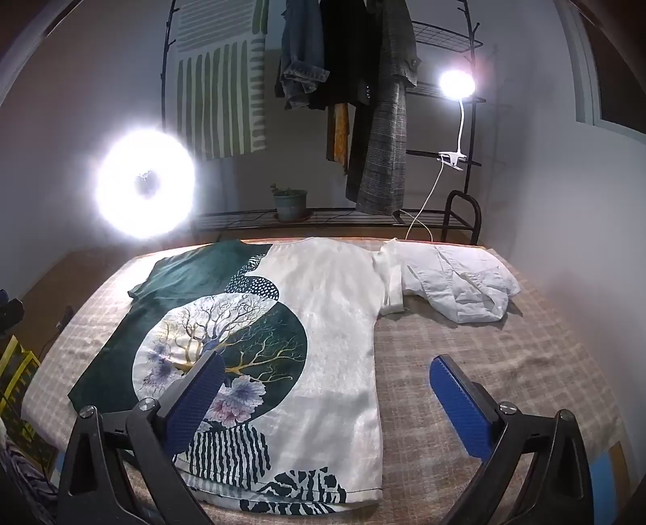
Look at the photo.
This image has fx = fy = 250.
Input: Checking: how far is point (145, 439) from my camera right now? Roughly is fine.
Output: about 4 cm
Input: Checking: how far is point (332, 248) from my camera right now? Roughly is fine.
Output: about 51 cm
Input: Checking: how far is point (496, 225) from my camera right now? Roughly is fine.
Output: about 126 cm
Input: Checking: how far is point (246, 133) from my camera right now? Roughly is fine.
Output: about 89 cm
Input: Checking: how far is point (371, 225) from my camera right now? Roughly is fine.
Output: about 106 cm
